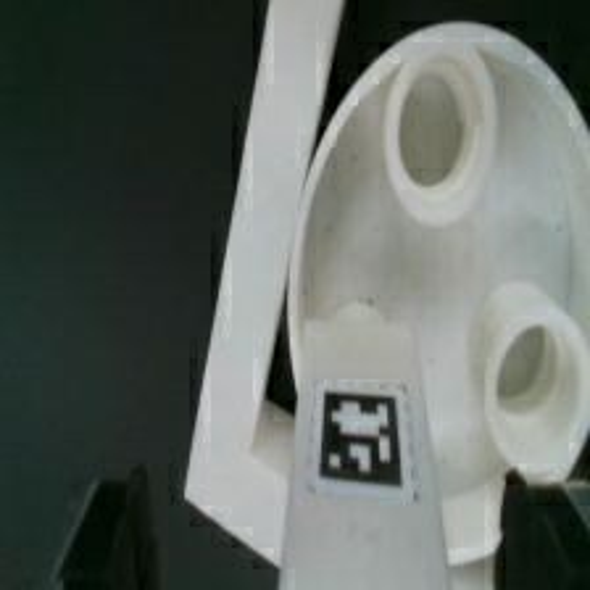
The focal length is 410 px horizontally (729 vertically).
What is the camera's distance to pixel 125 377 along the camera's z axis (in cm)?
18.0

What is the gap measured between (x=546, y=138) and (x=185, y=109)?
0.420 ft

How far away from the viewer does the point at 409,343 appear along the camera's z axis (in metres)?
0.13

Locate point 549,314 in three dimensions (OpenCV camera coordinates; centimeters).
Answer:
(7.7, 0.4, 12.8)

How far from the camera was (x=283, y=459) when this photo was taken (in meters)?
0.15

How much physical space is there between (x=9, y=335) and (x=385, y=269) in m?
0.16

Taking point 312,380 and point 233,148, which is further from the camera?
point 233,148

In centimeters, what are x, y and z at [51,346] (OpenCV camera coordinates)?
(-10.8, 1.4, 18.2)

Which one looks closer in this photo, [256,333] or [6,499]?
[256,333]

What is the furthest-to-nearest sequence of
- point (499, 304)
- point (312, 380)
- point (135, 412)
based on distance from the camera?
point (135, 412)
point (499, 304)
point (312, 380)

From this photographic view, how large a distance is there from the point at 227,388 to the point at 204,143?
0.06m

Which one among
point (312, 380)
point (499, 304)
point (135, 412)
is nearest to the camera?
point (312, 380)

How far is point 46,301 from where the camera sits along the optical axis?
0.18 m

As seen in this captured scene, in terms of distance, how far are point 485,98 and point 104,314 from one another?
0.15 meters

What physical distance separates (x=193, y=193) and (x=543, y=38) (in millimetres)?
132

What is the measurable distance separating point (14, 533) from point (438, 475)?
0.20 meters

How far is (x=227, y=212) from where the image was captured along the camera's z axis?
0.542 ft

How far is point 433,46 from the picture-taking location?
12.2 centimetres

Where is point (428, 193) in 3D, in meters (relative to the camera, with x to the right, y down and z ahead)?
(0.041, -0.017, 0.133)

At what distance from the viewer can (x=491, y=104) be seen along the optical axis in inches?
4.88

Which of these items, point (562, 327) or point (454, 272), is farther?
point (454, 272)

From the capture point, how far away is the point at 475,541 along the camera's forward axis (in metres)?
0.14

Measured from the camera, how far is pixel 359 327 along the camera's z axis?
0.436ft
